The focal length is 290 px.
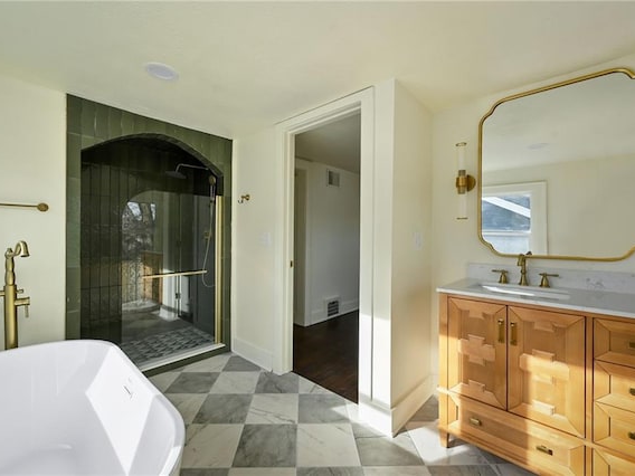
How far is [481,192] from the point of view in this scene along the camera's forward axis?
2.05 metres

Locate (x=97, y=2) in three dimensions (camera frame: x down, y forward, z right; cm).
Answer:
(-99, 117, -93)

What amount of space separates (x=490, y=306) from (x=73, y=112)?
295 centimetres

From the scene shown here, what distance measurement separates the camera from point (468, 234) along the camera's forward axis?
2.12 meters

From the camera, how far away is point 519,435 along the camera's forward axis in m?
1.46

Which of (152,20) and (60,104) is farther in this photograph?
(60,104)

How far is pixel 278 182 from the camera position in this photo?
2490mm

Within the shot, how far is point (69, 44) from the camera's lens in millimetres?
1431

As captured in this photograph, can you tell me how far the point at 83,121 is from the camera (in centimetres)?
201

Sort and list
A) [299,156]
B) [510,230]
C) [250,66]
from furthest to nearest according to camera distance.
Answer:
[299,156]
[510,230]
[250,66]

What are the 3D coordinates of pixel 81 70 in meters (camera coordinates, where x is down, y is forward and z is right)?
(-1.00, 1.67, -1.42)

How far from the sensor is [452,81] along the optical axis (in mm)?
1830

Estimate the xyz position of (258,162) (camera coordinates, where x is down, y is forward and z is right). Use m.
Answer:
(-0.72, 2.70, -0.56)

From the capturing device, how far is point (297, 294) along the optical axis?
3870 millimetres

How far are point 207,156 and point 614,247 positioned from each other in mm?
3033

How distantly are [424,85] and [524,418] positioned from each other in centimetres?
196

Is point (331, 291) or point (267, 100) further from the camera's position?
point (331, 291)

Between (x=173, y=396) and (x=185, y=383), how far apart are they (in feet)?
0.59

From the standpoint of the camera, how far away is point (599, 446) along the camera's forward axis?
4.19 ft

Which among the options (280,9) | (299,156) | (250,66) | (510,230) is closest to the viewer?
(280,9)

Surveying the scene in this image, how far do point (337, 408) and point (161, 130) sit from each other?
8.57ft

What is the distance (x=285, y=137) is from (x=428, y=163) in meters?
1.19

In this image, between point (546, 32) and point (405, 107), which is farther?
point (405, 107)
